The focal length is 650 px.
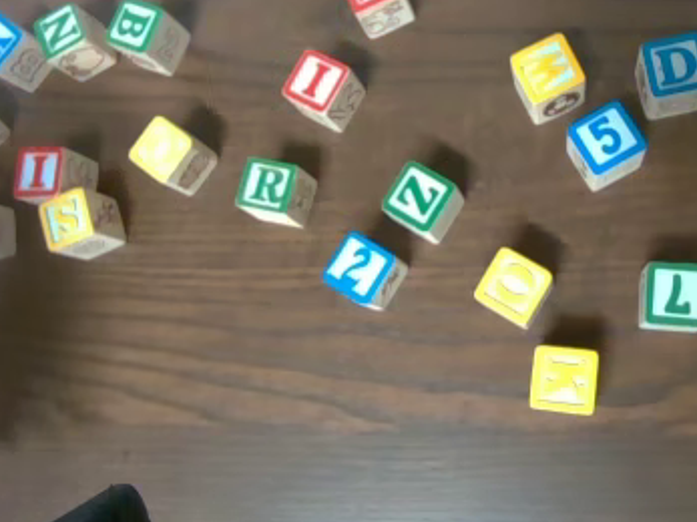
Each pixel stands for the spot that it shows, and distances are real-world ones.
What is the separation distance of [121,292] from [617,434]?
0.977 feet

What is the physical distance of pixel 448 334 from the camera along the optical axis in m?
0.348

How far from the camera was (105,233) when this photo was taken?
40.4 centimetres

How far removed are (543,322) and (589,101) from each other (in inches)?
4.92

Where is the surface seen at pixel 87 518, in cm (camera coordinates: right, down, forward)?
(-3.2, 3.3, 8.8)

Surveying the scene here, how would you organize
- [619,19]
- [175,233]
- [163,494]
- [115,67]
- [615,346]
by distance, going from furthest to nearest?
[115,67] → [175,233] → [163,494] → [619,19] → [615,346]

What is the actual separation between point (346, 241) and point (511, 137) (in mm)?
109

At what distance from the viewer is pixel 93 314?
1.382 feet

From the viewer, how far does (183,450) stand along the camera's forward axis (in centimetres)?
38.7

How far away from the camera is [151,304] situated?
1.343ft

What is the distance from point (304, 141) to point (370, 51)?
6.6cm

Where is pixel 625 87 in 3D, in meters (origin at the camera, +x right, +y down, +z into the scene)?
(0.152, -0.096, 0.340)

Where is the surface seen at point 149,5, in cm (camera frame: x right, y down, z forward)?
(-11.3, -15.0, 40.8)

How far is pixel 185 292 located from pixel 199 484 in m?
0.110

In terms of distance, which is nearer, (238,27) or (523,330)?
(523,330)

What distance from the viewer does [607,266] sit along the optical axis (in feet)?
1.073

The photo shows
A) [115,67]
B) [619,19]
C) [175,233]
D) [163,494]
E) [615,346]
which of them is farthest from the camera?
[115,67]

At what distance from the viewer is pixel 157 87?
434mm

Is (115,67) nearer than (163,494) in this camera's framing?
No

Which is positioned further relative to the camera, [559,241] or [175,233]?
[175,233]

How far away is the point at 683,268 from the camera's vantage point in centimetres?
28.6

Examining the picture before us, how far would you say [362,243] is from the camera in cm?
34.0

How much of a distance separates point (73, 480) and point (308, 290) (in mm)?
179
